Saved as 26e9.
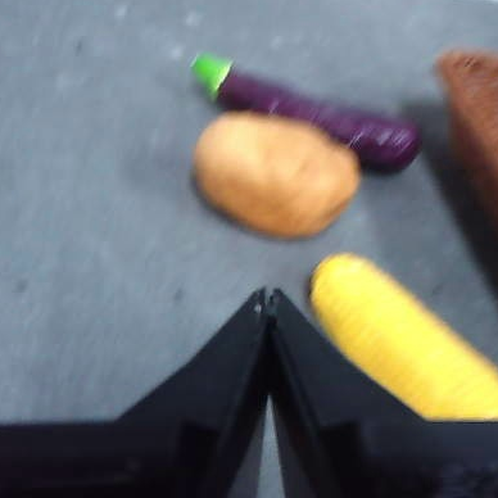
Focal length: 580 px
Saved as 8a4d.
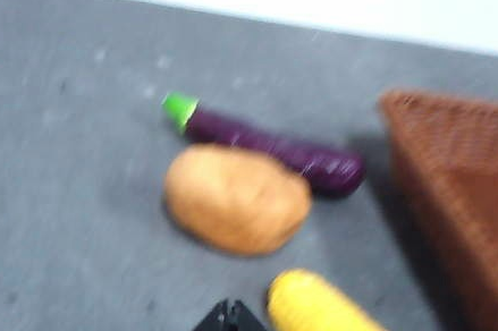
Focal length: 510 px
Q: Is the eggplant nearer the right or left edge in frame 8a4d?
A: Right.
